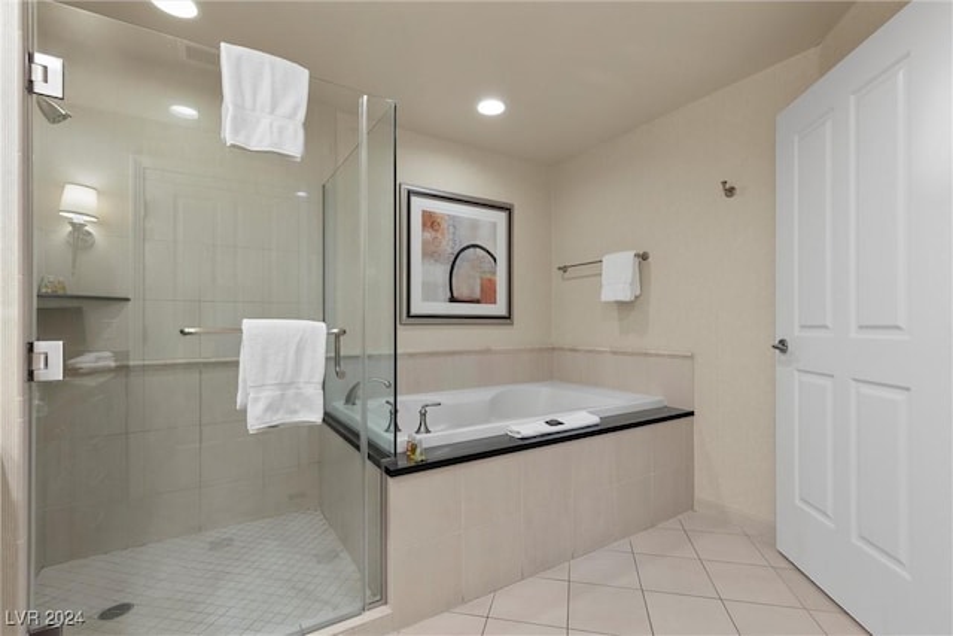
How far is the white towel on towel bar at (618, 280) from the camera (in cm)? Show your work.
Edge pixels: (622, 251), (622, 302)
Actual size: about 32.9 cm
Size in pixels = 302 - 251 = 51 px
Focal length: about 430 px
Depth = focal length * actual size / size in pixels = 430 * 32.9 / 51 = 277.4 cm
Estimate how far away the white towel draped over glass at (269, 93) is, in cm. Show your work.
Edge pixels: (264, 52), (264, 152)
Actual size: about 32.4 cm
Size in pixels = 152 - 52 = 100 px
Depth = focal length * actual size / size in pixels = 430 * 32.4 / 100 = 139.3 cm
